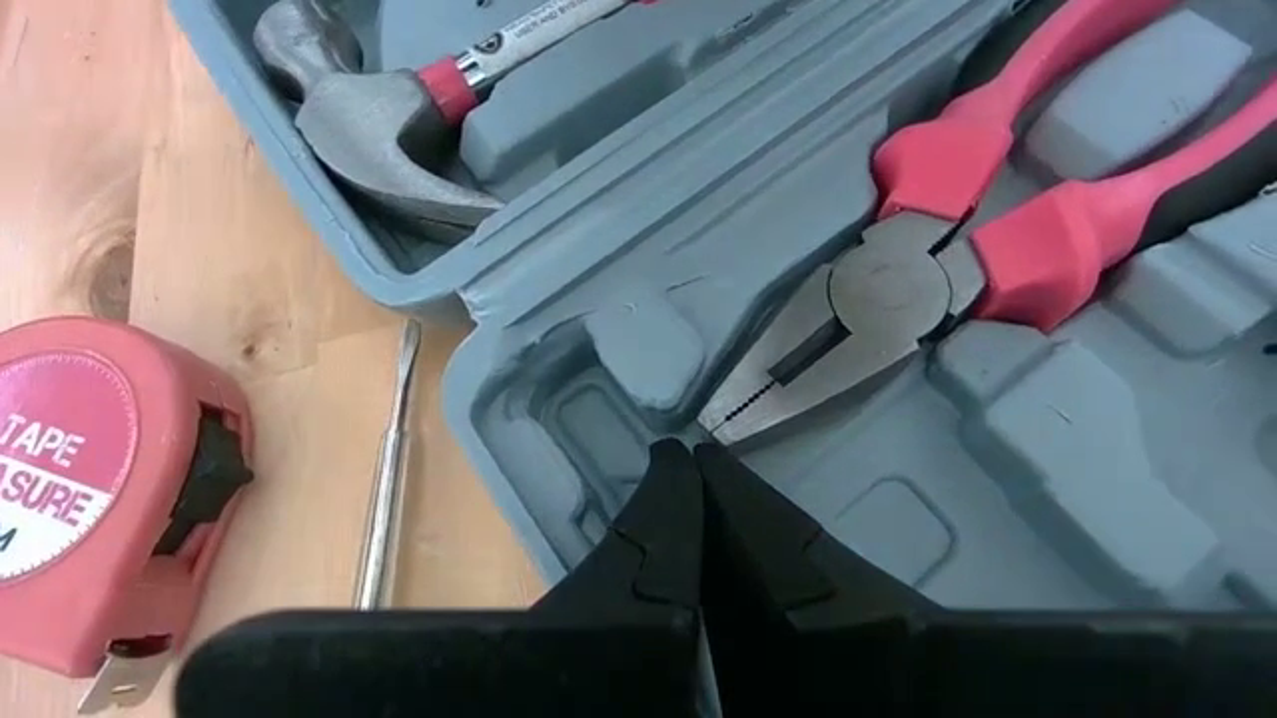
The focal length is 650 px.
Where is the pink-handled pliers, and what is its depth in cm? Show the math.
Pixel: (932, 272)
Opposite edges: (906, 128), (1039, 328)
Span in pixels = √((1039 - 906)² + (328 - 128)²) = 240 px
Actual span ≈ 4.1 cm
Depth = focal length · actual span / span in pixels = 650 · 4.1 / 240 = 11.1 cm
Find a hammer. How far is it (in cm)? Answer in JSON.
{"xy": [380, 118], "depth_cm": 12.6}
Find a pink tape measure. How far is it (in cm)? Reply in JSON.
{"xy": [126, 437], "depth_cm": 11.3}
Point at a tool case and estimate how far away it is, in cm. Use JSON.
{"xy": [1044, 475], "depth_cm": 9.5}
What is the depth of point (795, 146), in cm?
11.5
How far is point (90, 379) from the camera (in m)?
0.118
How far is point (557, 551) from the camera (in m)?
0.094
